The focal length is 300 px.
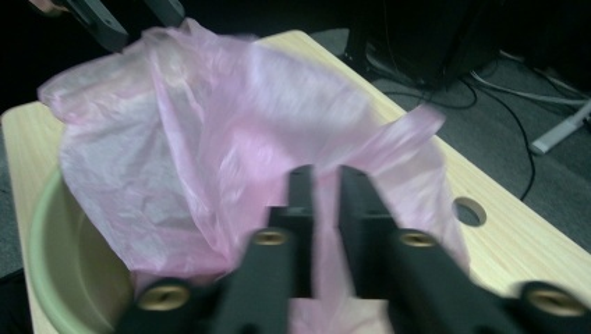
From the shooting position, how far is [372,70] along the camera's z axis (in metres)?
1.797

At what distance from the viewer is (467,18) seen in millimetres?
1375

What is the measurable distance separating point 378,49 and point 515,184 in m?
1.011

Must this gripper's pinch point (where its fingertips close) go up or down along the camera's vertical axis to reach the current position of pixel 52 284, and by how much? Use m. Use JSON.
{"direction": "down", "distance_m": 0.054}

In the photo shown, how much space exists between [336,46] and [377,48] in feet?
0.778

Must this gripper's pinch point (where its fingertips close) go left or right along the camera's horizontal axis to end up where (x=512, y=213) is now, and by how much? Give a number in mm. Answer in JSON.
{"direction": "right", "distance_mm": 305}

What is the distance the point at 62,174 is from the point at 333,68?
542 millimetres

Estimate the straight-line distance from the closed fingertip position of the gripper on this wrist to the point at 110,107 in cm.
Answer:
17.3

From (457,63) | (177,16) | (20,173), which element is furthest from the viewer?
(457,63)

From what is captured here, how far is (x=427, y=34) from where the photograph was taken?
1.514 metres

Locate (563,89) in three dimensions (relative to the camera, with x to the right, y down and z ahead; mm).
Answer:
(1641, -473, 1839)

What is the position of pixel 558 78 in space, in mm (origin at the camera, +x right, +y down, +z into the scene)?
(1639, -551, 1875)

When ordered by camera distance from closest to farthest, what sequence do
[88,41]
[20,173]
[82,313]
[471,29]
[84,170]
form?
[82,313] < [84,170] < [20,173] < [88,41] < [471,29]

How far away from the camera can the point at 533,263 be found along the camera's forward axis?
0.388 m

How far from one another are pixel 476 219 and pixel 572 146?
1613 mm

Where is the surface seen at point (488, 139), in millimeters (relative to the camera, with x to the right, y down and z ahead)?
(983, -138, 1531)

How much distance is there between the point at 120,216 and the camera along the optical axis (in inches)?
6.78

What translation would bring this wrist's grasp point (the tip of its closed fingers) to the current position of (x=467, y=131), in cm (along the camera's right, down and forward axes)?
(88.5, -19.1, 145.0)

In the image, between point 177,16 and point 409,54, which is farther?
point 409,54

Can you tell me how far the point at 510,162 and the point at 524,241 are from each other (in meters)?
1.271

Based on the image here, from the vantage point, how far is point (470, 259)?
0.385m

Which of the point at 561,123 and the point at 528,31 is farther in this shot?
the point at 528,31

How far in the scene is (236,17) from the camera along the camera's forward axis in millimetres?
1306

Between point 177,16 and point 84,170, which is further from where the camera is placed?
point 177,16

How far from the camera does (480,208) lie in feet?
1.439

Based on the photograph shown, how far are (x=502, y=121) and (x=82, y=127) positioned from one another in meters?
1.912

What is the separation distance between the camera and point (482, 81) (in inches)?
72.15
